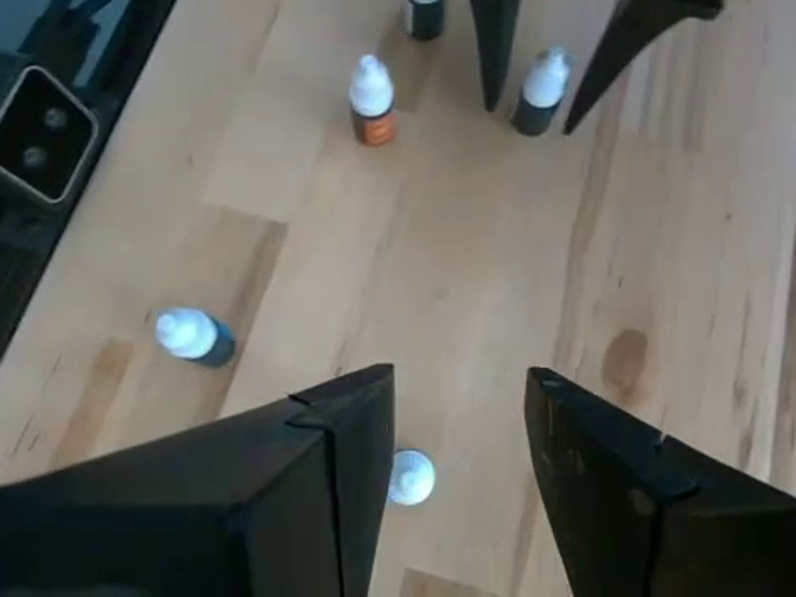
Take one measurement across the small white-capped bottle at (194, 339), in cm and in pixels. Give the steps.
Physical size ≈ 1.8 cm
Opposite edges: (189, 358), (202, 311)
Apparent size = √((202 − 189)² + (358 − 311)²) = 49 px
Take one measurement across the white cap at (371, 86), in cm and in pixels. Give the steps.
Physical size ≈ 2.4 cm
Opposite edges: (371, 56), (371, 115)
Apparent size = 115 − 56 = 59 px
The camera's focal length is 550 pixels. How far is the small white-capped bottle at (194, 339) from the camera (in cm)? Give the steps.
Distance from the camera = focal length × physical size / apparent size = 550 × 1.8 / 49 = 20.2 cm
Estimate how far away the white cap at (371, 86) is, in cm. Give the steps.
Distance from the camera = focal length × physical size / apparent size = 550 × 2.4 / 59 = 22.4 cm
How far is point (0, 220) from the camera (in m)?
0.239
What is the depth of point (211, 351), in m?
0.208
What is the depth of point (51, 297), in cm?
23.4
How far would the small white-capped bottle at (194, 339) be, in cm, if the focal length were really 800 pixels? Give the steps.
Distance from the camera = focal length × physical size / apparent size = 800 × 1.8 / 49 = 29.4 cm
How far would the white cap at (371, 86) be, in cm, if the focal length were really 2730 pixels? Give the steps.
Distance from the camera = focal length × physical size / apparent size = 2730 × 2.4 / 59 = 111.1 cm
